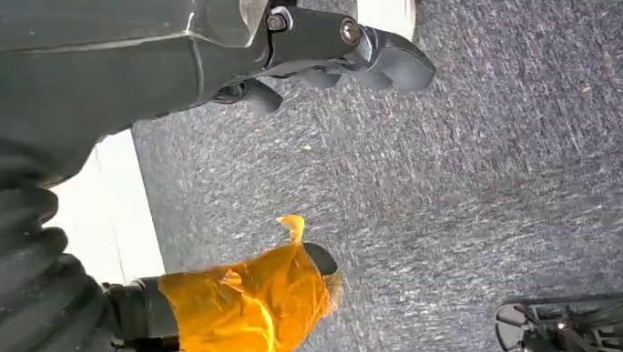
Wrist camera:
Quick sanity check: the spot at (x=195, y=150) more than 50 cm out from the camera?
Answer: yes
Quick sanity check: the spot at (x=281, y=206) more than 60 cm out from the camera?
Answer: yes
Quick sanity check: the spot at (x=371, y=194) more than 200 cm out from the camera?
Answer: no
